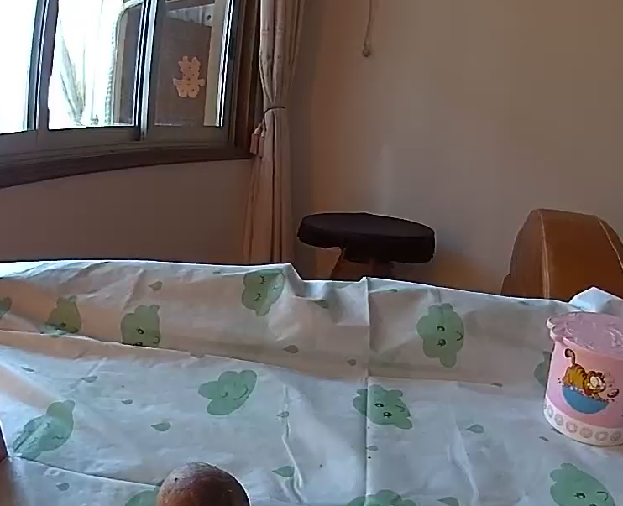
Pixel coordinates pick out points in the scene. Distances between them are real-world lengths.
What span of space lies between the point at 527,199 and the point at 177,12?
179.6cm

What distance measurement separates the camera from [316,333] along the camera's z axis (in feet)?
1.49

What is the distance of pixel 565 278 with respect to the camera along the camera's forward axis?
1203 millimetres

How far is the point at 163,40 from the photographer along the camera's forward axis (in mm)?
1962

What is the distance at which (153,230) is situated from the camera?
1931 millimetres

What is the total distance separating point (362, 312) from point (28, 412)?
0.30 metres

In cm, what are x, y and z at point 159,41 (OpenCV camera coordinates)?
(-59.6, -86.2, 186.5)

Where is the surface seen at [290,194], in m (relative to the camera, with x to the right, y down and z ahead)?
(-0.102, -0.292, 2.537)

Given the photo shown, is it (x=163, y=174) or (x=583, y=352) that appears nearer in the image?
(x=583, y=352)

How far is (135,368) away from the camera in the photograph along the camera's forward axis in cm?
42.0

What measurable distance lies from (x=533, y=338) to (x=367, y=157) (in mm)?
2221

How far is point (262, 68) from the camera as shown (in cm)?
232.5

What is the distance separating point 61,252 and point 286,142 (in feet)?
4.18

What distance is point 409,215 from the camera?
256.4 centimetres

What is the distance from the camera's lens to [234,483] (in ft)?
0.74

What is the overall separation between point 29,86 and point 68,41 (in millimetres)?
231

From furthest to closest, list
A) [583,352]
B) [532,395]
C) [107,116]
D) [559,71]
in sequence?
[559,71] > [107,116] > [532,395] > [583,352]

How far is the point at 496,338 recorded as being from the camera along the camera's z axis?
45.1cm

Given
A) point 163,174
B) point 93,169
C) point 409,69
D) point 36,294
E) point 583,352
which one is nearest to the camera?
point 583,352

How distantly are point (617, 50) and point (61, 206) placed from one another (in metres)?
2.39

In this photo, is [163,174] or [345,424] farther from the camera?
[163,174]

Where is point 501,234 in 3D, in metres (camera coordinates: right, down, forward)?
(0.912, -0.116, 2.394)

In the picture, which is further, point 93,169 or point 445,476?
point 93,169
